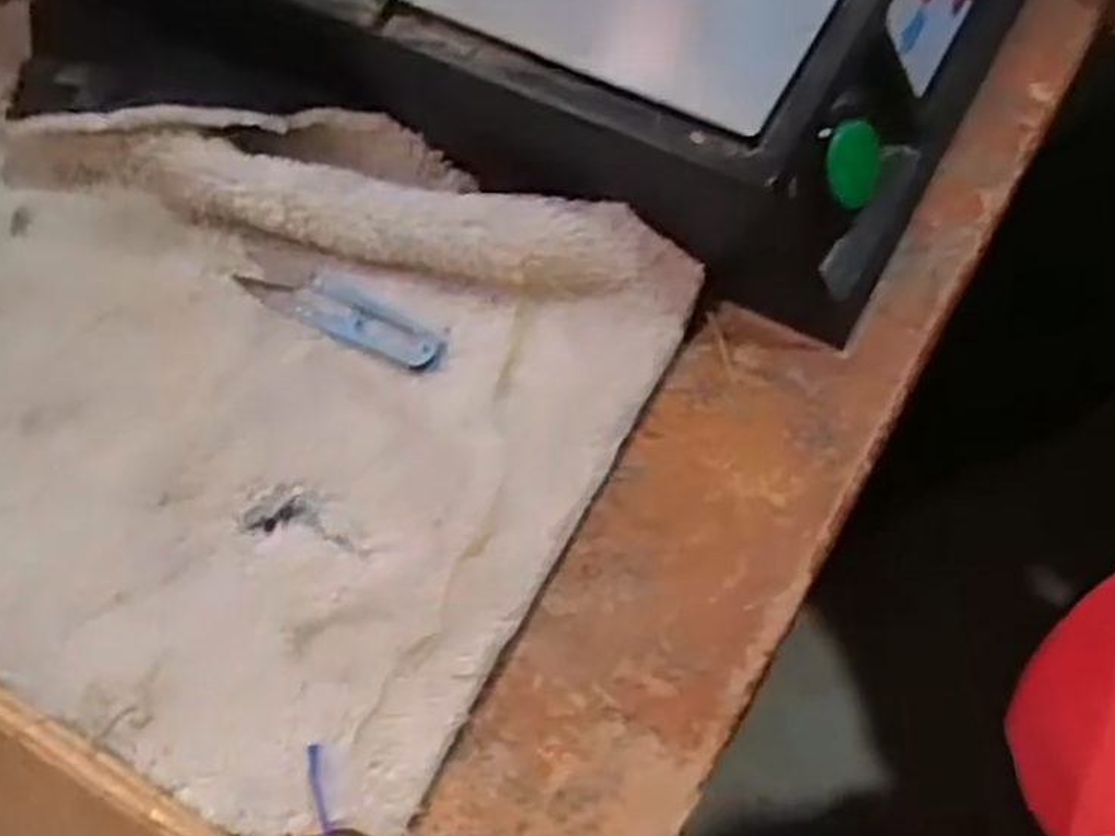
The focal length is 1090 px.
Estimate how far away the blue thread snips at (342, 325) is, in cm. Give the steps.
Opposite edges: (239, 272), (436, 366)
Physical size ≈ 9.3 cm
Size in pixels = √((436 - 239)² + (366 - 272)²) = 218 px
Depth = focal length · physical size / size in pixels = 1090 · 9.3 / 218 = 46.5 cm
